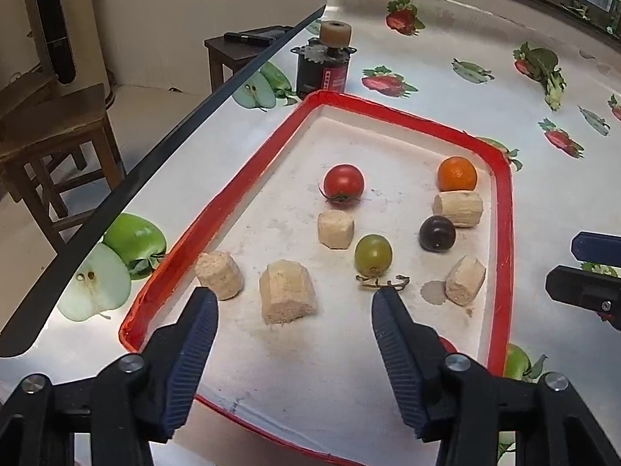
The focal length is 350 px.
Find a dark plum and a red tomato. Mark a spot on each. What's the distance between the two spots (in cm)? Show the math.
Dark plum: pixel (436, 234), depth ≈ 23.5 cm
Red tomato: pixel (343, 182), depth ≈ 25.8 cm
Offset across the image ≈ 7.4 cm
Depth offset = 25.8 - 23.5 = 2.3 cm
Distance = √(offset across the image² + depth offset²) = √(7.4² + 2.3²) = 7.7 cm
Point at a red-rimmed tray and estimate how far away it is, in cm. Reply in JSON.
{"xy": [221, 201], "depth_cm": 23.6}
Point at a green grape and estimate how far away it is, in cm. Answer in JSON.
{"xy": [373, 253], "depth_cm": 21.9}
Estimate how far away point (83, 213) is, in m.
1.110
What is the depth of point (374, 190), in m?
0.288
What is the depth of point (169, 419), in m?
0.063
